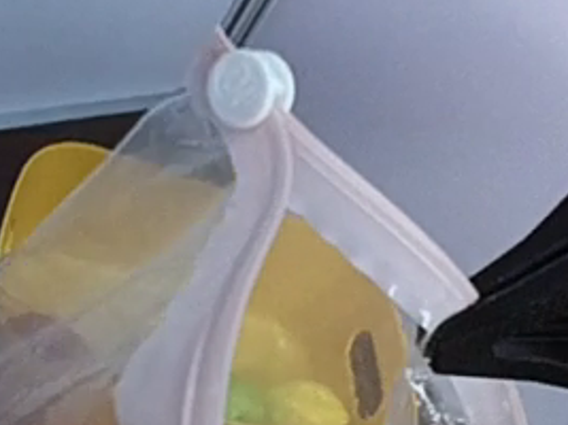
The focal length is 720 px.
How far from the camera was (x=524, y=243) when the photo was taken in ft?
0.579

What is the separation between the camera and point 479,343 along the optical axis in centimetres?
16.9

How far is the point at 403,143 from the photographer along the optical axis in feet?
2.468

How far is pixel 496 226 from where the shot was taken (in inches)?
27.88

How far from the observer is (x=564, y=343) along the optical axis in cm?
18.2

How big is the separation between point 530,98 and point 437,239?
0.179 meters

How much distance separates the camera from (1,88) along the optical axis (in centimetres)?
65.0

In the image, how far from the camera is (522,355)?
6.94 inches

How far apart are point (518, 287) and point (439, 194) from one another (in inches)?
22.91

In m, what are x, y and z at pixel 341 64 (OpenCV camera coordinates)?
(0.064, -0.162, 0.775)

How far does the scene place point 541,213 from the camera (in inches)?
26.75

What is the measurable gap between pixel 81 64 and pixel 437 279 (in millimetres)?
626

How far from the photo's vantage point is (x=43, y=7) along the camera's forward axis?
2.026ft

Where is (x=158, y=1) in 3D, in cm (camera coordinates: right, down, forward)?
(-13.0, -22.2, 72.0)

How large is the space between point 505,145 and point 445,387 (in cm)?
55.6

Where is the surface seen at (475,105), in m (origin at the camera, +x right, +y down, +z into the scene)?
(0.194, -0.106, 0.699)
